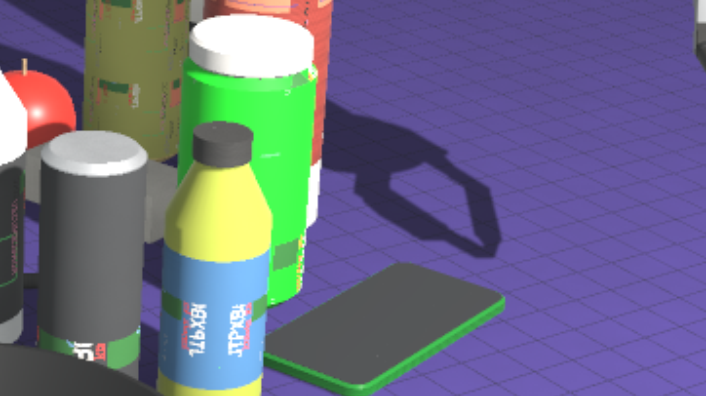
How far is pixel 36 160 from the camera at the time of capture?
1415mm

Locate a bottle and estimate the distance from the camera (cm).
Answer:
[215,277], 116.0 cm

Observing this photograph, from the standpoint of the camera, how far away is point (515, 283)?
1.368 meters

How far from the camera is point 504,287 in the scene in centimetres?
136.2

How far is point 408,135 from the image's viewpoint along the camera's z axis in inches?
62.06

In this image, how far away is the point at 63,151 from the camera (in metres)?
1.149

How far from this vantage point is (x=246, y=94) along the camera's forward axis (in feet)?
4.098

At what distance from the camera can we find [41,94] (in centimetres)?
144.4

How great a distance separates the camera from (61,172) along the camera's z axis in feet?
3.735

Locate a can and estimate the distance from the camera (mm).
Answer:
(137, 49), 1459 mm
